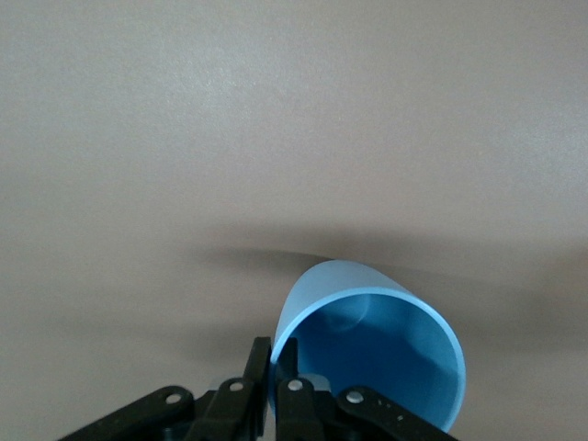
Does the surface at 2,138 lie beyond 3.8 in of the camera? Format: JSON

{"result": true}

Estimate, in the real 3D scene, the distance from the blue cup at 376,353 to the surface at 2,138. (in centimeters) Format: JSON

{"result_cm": 26.3}

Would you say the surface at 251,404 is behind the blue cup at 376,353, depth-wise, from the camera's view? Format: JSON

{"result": false}

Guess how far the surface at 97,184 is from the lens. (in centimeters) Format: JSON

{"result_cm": 22.5}

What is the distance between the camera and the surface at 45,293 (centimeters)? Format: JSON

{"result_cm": 23.9}

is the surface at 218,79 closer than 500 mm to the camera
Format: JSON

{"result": true}

